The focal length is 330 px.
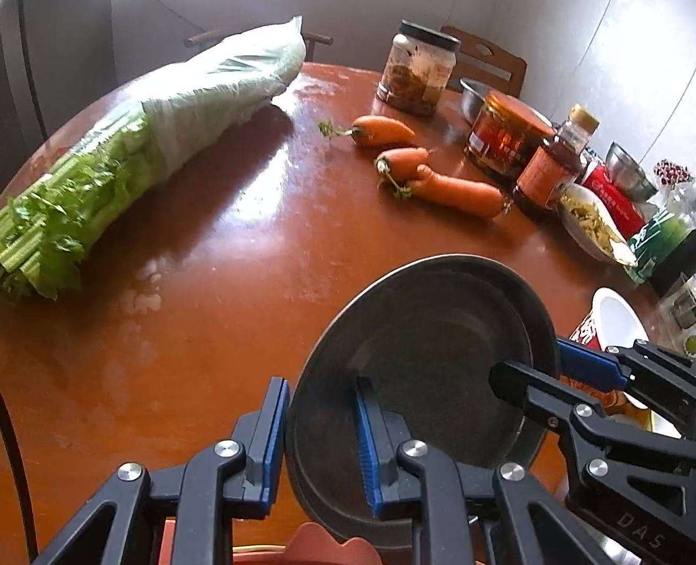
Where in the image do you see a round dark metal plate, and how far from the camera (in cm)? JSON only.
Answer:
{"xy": [430, 335], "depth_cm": 13.5}

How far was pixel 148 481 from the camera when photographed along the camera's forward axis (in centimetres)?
5.8

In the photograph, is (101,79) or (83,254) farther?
(101,79)

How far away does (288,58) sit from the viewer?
31.0 centimetres

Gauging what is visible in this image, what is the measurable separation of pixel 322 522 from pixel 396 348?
0.257 feet

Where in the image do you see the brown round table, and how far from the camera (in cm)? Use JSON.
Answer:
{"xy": [198, 262], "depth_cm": 19.5}

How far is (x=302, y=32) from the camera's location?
88.9cm

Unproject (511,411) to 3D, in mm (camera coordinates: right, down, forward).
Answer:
(84, 63, 140)

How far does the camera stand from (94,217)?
14.9 cm

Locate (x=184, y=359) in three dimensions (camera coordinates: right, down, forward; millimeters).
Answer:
(-89, 41, 156)

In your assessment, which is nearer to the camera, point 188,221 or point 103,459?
point 103,459

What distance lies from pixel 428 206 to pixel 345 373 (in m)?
0.217

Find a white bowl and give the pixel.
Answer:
(617, 320)

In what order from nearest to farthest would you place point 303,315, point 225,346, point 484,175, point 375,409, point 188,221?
point 375,409 < point 225,346 < point 303,315 < point 188,221 < point 484,175

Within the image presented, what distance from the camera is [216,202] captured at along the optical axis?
230mm

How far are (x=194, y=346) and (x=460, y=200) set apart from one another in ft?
0.829

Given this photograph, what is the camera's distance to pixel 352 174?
0.959 ft

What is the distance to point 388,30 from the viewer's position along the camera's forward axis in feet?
3.218

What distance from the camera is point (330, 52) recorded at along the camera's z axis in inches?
39.76

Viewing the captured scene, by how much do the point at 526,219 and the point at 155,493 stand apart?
0.408m
